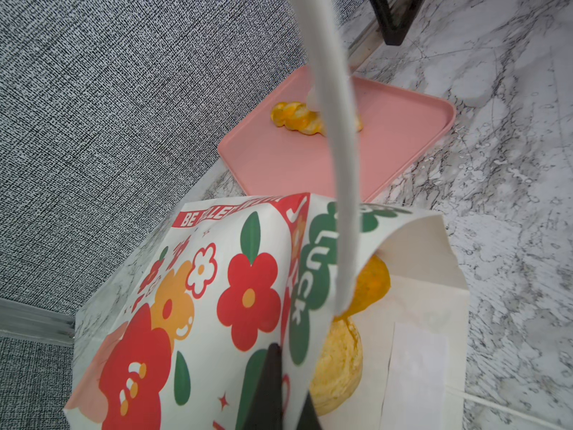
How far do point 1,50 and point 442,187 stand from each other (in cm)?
61.6

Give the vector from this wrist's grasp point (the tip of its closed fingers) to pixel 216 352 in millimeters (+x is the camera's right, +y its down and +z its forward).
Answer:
(-37, 20, 42)

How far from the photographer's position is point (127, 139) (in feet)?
1.544

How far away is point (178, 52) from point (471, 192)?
0.527 metres

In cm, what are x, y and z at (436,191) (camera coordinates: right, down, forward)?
(16.4, -2.4, 26.8)

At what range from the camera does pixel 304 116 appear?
411 millimetres

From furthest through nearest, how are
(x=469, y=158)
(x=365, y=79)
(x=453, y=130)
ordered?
(x=365, y=79)
(x=453, y=130)
(x=469, y=158)

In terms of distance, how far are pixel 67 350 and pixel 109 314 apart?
0.618 ft

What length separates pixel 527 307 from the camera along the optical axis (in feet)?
0.615

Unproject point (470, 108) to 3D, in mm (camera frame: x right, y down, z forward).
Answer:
(224, -121, 302)

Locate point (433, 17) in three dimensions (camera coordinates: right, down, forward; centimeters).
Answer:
(25.3, -31.9, 43.1)

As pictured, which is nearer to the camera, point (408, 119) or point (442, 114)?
point (442, 114)

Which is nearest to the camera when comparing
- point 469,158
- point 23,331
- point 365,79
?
point 469,158

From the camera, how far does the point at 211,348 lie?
0.136m

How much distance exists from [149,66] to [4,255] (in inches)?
16.59

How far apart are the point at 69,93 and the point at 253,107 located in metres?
0.343

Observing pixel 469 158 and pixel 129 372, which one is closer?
pixel 129 372

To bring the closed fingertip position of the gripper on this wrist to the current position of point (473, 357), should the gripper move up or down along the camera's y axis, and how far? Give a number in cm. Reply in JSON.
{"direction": "down", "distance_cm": 5.0}

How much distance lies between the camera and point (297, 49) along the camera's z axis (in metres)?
0.591

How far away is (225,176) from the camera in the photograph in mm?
490

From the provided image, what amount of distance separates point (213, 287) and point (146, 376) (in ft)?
0.224

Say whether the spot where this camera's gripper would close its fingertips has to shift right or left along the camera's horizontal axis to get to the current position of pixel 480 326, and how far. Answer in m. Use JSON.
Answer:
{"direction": "right", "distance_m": 0.157}

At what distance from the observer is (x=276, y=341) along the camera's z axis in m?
0.119

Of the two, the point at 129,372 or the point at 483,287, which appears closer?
the point at 129,372

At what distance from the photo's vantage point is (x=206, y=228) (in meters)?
0.178

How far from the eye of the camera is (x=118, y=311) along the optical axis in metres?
0.427

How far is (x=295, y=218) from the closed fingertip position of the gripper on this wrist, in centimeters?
6.7
